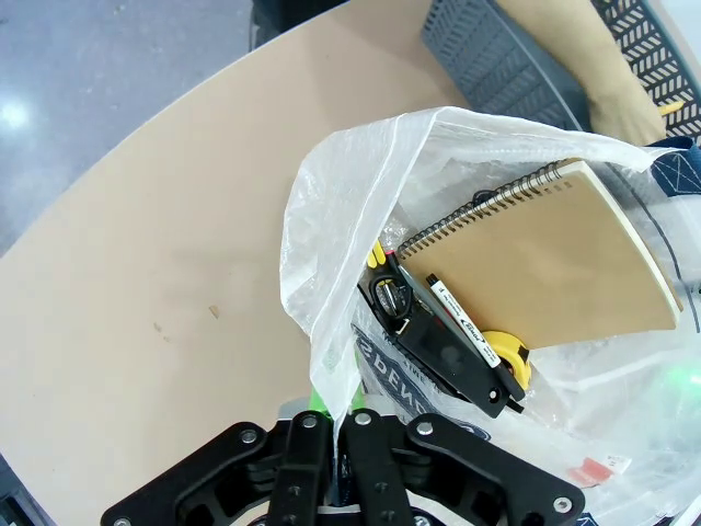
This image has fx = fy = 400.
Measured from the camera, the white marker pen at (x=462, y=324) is 0.319 m away.
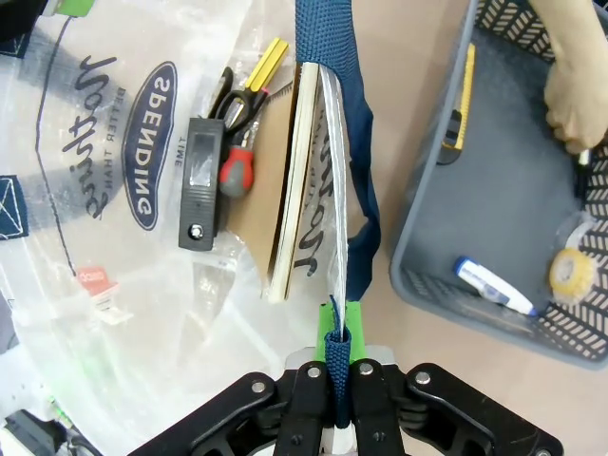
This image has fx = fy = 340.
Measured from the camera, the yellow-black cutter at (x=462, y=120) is 0.300 m away.
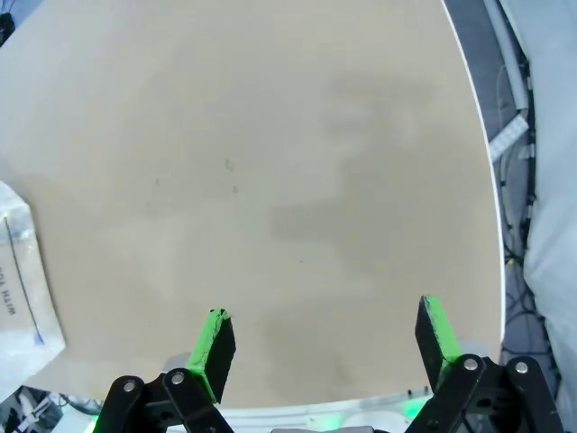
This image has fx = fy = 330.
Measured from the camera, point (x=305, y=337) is 0.322 m away.
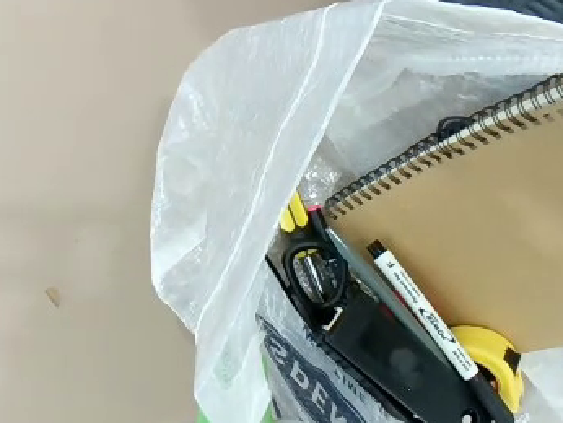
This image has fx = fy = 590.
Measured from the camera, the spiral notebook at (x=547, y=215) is 0.241 m away.
